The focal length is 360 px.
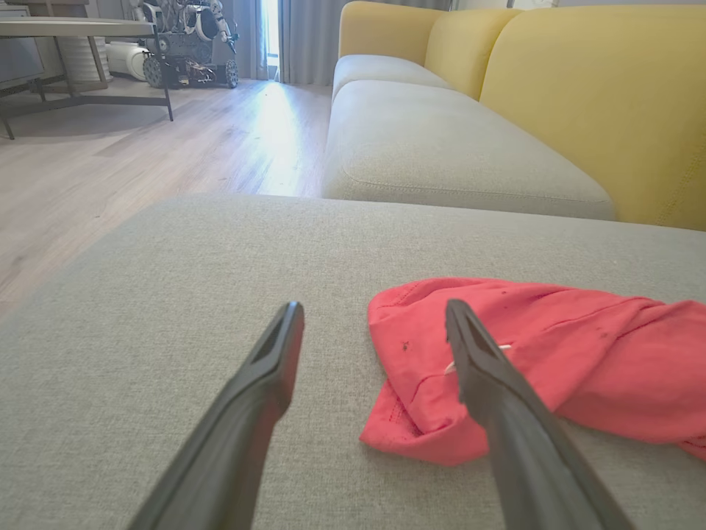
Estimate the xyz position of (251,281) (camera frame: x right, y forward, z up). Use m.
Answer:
(-0.083, 0.301, -0.014)

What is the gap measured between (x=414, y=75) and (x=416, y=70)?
0.221 metres

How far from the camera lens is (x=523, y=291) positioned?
223 millimetres

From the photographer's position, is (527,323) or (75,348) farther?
(75,348)

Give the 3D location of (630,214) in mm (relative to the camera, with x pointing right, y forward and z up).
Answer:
(553, 678, 101)

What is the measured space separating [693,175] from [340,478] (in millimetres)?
771

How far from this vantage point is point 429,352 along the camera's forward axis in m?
0.204

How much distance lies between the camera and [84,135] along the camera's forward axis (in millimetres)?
1739

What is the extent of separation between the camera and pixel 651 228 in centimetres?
45.9

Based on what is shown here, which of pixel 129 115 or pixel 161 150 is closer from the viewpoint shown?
pixel 161 150

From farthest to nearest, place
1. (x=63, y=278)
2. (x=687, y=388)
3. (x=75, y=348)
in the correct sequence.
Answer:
(x=63, y=278)
(x=75, y=348)
(x=687, y=388)

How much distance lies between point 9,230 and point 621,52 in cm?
163.4

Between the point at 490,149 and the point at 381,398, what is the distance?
680 millimetres

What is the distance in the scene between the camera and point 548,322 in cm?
20.9

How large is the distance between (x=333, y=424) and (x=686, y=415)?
0.192 meters

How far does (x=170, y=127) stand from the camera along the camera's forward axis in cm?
195.5

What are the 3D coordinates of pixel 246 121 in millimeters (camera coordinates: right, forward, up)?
(-625, 2182, 850)

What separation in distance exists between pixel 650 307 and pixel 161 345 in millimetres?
318

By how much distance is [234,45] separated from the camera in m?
3.031

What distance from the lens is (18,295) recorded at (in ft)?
2.684

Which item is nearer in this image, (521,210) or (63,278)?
(63,278)

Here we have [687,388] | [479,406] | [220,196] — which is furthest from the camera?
[220,196]

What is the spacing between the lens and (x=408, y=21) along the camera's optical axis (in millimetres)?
2481
